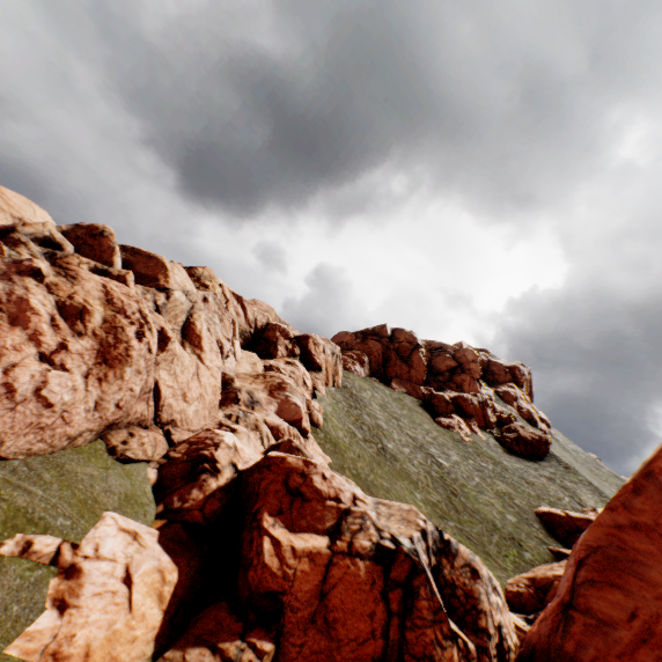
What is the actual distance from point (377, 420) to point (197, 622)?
3532 cm

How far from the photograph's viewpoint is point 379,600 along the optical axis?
10871mm

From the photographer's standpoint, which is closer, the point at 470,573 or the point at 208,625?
the point at 208,625

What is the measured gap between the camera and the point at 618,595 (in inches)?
479

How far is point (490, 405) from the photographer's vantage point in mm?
62944

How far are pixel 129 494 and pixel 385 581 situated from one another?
28.0 feet

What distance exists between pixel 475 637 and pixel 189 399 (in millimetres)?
14508

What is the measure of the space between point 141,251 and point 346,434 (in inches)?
933

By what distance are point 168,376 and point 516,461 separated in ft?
166

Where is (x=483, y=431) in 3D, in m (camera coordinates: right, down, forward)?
(24.19, 16.17, 58.92)

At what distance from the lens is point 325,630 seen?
10128mm

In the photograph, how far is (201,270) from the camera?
34022mm

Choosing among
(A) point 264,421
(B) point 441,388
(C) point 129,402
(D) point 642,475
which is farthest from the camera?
(B) point 441,388

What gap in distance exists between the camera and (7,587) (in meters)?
7.56

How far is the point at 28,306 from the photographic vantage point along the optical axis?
11.8 m

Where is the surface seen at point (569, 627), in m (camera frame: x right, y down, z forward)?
(7.86, 9.81, 12.02)

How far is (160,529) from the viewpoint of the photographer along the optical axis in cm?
1114

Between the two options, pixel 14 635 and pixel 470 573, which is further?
pixel 470 573

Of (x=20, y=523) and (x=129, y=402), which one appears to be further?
(x=129, y=402)

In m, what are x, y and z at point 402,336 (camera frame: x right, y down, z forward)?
(12.88, 1.23, 67.43)

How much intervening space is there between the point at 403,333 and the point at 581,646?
5716cm

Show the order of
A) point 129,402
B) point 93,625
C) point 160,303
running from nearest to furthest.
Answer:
point 93,625 → point 129,402 → point 160,303

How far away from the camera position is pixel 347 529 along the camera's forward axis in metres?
12.2
